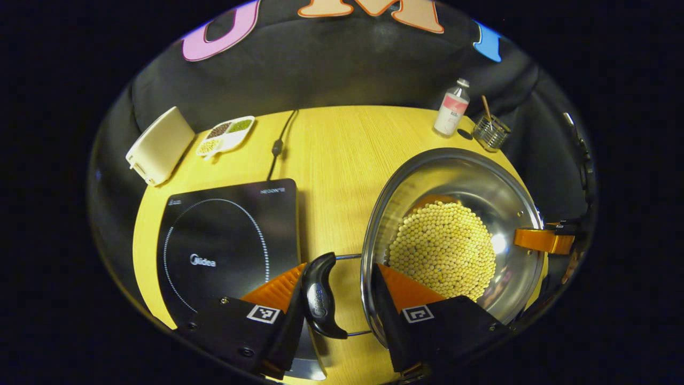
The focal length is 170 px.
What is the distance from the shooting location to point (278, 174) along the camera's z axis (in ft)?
0.94

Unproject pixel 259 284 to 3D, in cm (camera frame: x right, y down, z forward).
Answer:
(-8.7, 10.6, 14.3)

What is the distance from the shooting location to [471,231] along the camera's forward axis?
6.68 inches

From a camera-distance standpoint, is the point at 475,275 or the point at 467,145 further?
the point at 467,145

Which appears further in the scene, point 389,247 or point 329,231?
point 329,231

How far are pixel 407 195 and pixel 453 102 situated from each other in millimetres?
317

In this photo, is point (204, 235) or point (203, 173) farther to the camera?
point (203, 173)

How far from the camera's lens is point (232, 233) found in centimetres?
17.2

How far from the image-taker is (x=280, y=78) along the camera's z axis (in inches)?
12.32

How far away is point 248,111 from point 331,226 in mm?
436

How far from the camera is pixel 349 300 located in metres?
0.18

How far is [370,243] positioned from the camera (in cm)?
11.0

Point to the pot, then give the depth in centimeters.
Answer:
(455, 236), 16.9 centimeters

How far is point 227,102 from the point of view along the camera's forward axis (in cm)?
33.2

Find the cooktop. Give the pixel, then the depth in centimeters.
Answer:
[230,240], 16.6 centimeters

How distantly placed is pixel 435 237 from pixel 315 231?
15.7 centimetres

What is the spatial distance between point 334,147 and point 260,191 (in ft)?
0.59

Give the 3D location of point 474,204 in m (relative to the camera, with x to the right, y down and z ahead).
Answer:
(0.177, 0.013, 0.178)

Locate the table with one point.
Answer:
(331, 155)

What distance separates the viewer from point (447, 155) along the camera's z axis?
0.14m
